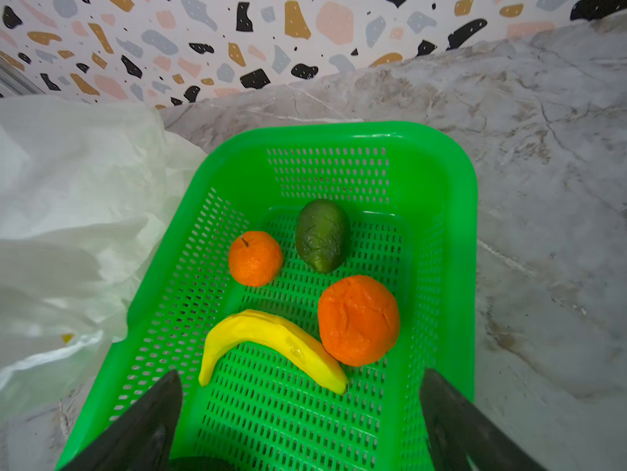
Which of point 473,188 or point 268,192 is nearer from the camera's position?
point 473,188

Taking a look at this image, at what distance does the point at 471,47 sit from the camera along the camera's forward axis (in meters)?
0.384

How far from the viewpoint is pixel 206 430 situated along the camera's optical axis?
25.8 centimetres

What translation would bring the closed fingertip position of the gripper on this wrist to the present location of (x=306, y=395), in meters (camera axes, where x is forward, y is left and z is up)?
(0.155, 0.002, -0.091)

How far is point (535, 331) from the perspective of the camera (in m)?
0.229

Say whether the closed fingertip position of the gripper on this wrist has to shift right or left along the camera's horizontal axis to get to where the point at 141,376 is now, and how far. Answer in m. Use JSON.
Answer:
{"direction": "left", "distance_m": 0.145}

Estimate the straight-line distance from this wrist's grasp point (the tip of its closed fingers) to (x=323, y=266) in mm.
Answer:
164

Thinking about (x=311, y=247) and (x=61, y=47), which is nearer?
(x=311, y=247)

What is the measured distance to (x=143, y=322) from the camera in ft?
0.731

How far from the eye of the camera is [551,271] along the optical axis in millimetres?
244

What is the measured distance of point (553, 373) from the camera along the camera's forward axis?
215 mm

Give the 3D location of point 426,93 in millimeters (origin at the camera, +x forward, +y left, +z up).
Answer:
(371, -156, 184)

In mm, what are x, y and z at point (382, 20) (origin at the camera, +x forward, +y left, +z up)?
(392, -101, 298)

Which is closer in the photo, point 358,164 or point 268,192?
point 358,164

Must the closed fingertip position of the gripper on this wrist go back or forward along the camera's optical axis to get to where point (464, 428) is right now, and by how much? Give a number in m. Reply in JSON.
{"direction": "back", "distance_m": 0.022}

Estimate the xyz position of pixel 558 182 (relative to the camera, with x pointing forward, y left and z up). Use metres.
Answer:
(0.275, -0.244, 0.050)

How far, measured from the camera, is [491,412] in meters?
0.214

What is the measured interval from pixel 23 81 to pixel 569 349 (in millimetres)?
993

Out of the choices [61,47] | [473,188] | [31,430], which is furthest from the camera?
[61,47]

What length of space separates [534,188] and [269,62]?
17.15 inches

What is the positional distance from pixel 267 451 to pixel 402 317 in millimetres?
168

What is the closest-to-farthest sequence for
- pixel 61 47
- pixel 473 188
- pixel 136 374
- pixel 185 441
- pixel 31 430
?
pixel 473 188, pixel 136 374, pixel 185 441, pixel 31 430, pixel 61 47

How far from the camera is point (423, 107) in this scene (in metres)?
0.363

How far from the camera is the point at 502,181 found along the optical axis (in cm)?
29.0

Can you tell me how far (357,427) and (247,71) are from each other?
0.537 m

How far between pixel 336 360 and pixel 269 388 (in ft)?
0.258

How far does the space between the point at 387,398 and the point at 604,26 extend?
0.484 meters
